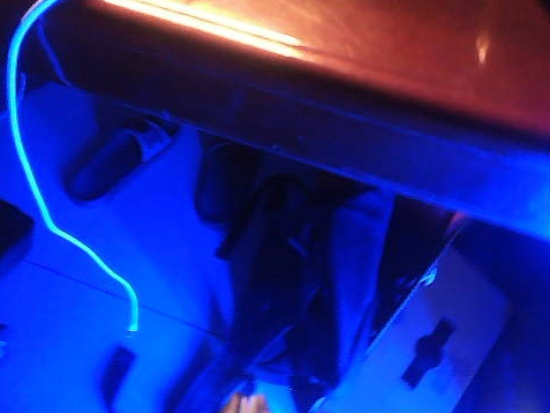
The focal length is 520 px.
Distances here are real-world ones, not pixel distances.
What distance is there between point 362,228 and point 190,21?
1.691ft

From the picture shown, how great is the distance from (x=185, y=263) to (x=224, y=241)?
88 mm

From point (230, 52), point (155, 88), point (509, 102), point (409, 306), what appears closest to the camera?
point (509, 102)

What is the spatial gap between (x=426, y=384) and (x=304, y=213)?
289mm

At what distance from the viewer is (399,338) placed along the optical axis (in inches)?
29.51

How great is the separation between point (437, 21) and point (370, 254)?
0.49 metres

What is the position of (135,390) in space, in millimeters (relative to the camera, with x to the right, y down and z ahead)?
(-237, 314, 919)

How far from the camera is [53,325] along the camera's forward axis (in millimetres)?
980

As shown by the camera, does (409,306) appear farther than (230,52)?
Yes

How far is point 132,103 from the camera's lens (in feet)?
0.94

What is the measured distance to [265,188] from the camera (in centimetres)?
111.6

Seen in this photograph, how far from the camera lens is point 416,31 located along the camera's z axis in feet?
0.80

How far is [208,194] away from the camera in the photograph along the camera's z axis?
1139 mm

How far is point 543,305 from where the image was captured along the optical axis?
69.0 cm

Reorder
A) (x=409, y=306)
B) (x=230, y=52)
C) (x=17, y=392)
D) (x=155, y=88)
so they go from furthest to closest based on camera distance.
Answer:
(x=17, y=392) > (x=409, y=306) > (x=155, y=88) > (x=230, y=52)

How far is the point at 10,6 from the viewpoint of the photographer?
0.875 feet

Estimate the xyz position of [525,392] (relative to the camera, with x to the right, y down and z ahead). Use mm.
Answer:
(303, 225, 630)

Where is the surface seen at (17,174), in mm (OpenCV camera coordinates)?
(-547, -68, 1148)

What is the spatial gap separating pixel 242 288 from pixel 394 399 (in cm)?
39.7

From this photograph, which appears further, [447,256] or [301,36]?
[447,256]

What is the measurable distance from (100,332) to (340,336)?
20.21 inches

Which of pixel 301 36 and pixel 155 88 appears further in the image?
pixel 155 88

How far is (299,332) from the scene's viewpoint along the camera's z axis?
72.4 centimetres
